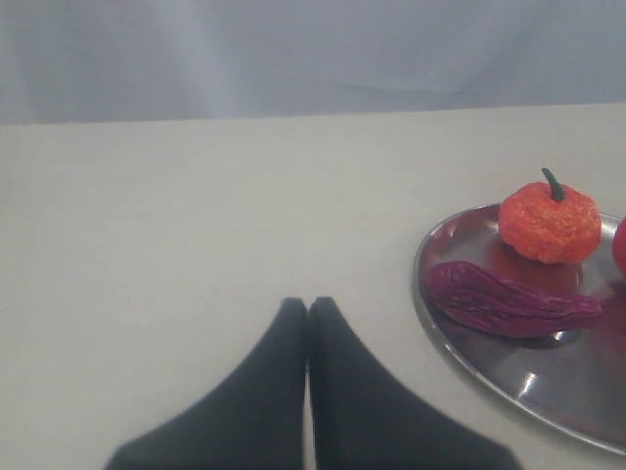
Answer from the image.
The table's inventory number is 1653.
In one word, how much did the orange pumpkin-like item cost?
Unknown
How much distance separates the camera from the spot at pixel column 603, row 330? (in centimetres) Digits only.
34.7
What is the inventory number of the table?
It is 1653.
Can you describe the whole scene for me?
A pale tabletop fills most of the view, with a plain light grey background behind it. On the right, a round shiny metal dish holds an orange pumpkin-like item, a long purple item and part of something red. Two dark gripper fingers reach in from the bottom.
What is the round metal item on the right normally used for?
It is normally used for holding or serving food.
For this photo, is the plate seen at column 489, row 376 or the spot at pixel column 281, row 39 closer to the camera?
plate seen at column 489, row 376
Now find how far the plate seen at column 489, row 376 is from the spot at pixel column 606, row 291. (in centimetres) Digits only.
14.8
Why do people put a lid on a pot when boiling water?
A lid traps heat, so the water boils faster.
